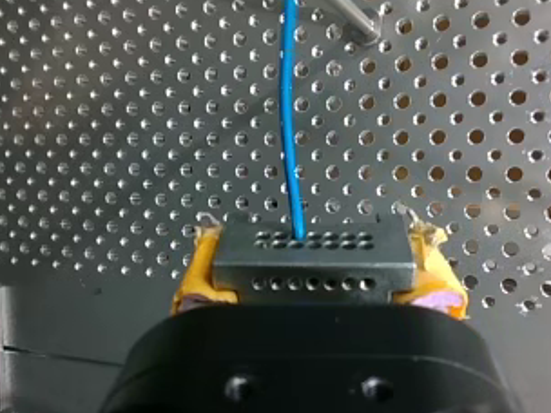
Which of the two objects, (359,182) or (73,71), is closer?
(359,182)

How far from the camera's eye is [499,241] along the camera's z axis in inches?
11.98

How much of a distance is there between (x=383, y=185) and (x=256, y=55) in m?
0.118

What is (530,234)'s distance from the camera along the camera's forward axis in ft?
0.980

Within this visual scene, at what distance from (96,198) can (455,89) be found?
0.266 m

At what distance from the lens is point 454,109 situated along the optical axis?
309 mm

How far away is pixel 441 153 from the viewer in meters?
0.313

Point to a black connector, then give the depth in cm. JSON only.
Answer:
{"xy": [310, 263], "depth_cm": 11.2}

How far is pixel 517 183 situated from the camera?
298 millimetres

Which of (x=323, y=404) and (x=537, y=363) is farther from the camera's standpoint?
(x=537, y=363)

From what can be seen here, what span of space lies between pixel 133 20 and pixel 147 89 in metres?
0.048

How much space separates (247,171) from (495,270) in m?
0.169

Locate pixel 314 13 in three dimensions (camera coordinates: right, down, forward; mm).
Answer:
(24, -118, 337)

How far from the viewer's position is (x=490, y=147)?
0.991ft

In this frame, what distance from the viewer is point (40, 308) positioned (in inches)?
17.71

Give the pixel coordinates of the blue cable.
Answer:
[290, 127]

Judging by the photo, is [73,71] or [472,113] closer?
[472,113]

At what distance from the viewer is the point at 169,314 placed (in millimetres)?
401

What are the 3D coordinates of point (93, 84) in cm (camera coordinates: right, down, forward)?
(-13.0, -8.8, 40.8)
